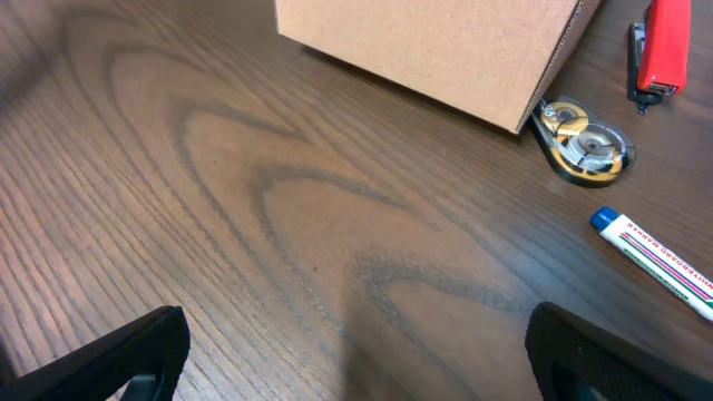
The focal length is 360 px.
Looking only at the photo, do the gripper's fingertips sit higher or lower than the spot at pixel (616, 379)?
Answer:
The gripper's fingertips are higher in the photo.
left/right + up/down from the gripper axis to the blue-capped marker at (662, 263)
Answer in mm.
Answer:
The gripper should go 156 mm right and 34 mm down.
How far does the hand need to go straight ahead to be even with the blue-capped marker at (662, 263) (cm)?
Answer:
Still 8.0 cm.
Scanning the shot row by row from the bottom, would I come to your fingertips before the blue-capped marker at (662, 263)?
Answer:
Yes.
